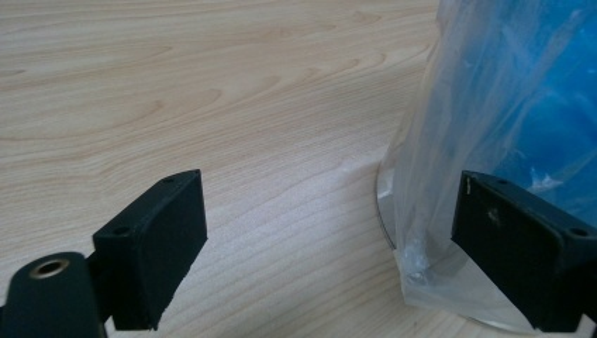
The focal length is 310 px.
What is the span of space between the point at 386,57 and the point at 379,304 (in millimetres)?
228

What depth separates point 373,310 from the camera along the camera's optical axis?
0.155 meters

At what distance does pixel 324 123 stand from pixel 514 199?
0.522 feet

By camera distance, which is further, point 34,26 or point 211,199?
point 34,26

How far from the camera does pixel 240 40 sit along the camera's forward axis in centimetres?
26.6

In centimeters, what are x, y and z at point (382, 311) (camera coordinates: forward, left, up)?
(15.6, -4.4, -7.4)

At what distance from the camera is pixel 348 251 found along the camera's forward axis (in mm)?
171

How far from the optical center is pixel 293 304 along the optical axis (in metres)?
0.150

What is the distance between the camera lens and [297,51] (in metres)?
0.272

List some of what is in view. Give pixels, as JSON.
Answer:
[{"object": "clear plastic bag", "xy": [486, 127]}]

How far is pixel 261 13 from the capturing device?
298mm

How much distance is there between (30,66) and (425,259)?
277 mm

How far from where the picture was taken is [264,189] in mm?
184

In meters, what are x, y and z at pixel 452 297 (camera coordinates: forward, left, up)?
(0.154, -0.079, -0.066)

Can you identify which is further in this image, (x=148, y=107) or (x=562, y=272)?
(x=148, y=107)

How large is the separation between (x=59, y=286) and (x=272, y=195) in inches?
5.18

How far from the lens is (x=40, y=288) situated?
54 millimetres

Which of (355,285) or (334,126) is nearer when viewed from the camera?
(355,285)
